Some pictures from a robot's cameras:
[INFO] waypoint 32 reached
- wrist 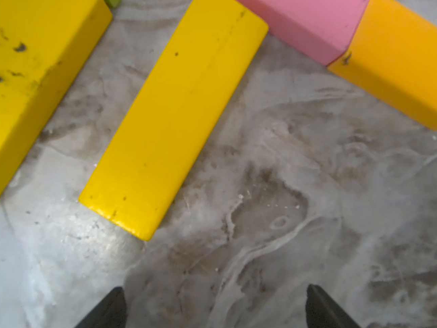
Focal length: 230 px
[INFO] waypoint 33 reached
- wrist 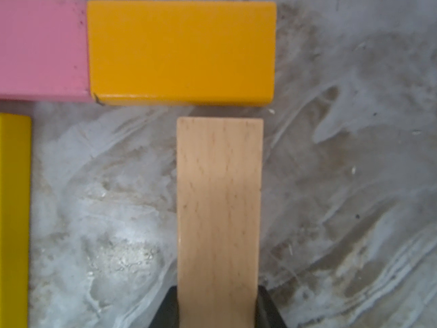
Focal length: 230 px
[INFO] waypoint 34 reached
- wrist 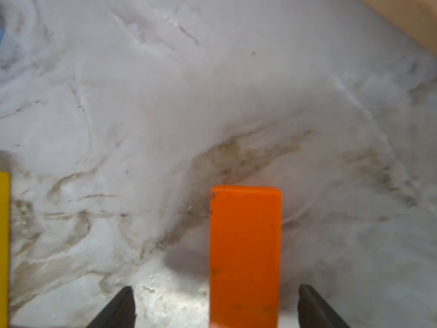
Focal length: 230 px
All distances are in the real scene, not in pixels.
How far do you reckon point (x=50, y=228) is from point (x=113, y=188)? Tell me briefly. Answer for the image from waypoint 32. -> Roughly 3.8 cm in a straight line.
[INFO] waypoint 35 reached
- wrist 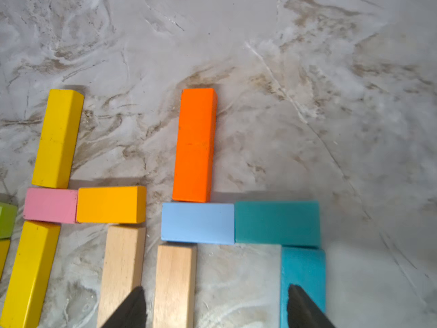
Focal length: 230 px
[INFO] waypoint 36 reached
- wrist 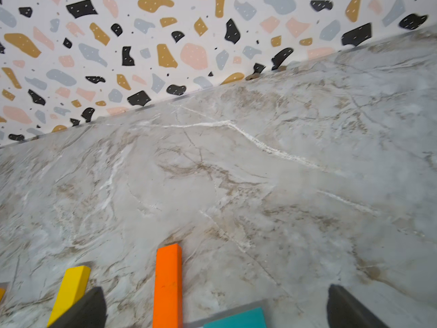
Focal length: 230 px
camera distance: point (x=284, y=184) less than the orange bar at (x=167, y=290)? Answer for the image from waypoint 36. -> No.
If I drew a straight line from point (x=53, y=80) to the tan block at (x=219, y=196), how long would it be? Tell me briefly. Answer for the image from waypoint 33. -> 6.4 cm
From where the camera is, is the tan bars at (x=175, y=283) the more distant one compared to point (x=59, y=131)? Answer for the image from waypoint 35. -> No.
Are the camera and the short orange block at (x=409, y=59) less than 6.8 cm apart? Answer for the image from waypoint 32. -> No.
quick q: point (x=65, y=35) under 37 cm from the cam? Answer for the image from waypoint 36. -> No.
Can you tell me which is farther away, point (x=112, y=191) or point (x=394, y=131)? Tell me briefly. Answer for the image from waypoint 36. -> Probably point (x=112, y=191).
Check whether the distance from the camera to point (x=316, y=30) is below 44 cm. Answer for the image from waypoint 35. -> Yes.
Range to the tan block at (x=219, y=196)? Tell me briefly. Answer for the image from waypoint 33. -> 7.7 cm from the camera.
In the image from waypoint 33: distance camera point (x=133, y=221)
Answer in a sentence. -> Its depth is about 9.4 cm.
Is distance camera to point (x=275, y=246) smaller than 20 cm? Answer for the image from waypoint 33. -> Yes.
